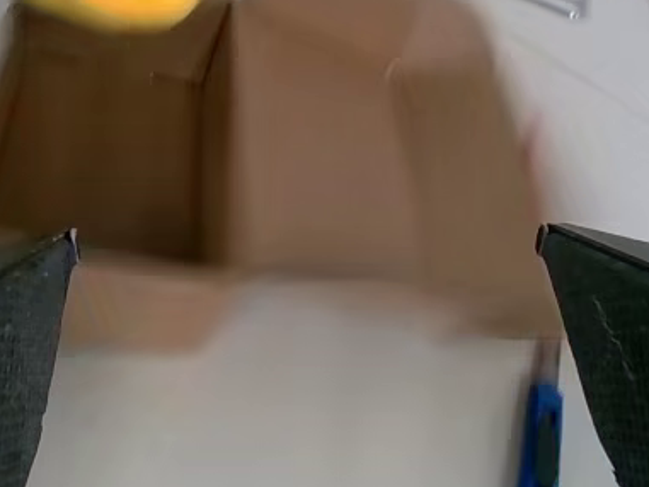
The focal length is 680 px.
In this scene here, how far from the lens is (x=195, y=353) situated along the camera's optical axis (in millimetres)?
242

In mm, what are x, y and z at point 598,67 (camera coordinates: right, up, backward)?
(173, 112, -429)

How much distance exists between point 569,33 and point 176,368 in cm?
35.0

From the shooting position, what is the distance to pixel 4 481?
7.3 cm

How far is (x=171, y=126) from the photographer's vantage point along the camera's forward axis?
29.7cm

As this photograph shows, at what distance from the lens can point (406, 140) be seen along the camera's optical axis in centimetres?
31.4

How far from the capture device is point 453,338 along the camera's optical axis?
0.908ft

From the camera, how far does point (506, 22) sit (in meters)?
0.434

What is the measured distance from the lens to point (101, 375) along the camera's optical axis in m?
0.231

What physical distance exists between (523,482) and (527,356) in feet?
0.169

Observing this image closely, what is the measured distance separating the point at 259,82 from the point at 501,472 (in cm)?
17.6

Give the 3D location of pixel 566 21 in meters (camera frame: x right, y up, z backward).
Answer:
(0.163, 0.150, -0.452)

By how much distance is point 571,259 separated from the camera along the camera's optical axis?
9.7 cm

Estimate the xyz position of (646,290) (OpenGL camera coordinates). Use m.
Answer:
(0.036, -0.005, -0.077)

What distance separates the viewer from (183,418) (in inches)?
9.08
